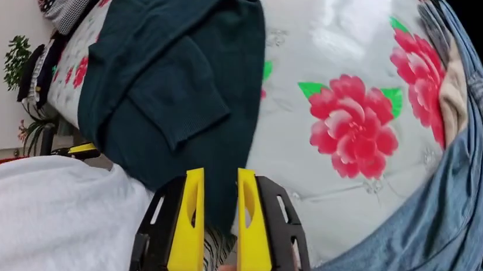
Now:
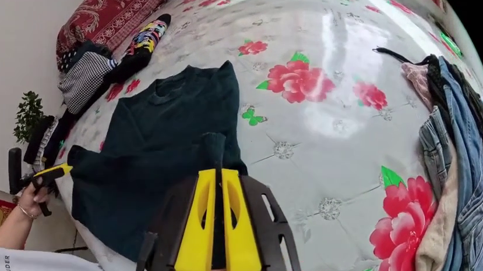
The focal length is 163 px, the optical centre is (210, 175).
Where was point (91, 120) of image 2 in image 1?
[85, 29]
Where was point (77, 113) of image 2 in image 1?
[68, 32]
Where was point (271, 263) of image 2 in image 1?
on the gripper
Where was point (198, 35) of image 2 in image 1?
out of view
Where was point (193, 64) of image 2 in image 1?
out of view
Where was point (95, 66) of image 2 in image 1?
out of view
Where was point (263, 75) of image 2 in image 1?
out of view
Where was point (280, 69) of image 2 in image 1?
out of view
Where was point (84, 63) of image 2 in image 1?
out of view
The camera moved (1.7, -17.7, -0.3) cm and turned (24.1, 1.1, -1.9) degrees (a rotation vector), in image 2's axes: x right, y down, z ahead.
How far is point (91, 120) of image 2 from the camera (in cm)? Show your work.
In image 1: (85, 29)
Lens distortion: too large to triangulate
Estimated depth: about 60.9 cm
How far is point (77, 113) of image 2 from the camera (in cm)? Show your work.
In image 1: (68, 32)
Lens distortion: too large to triangulate
Estimated depth: about 69.0 cm
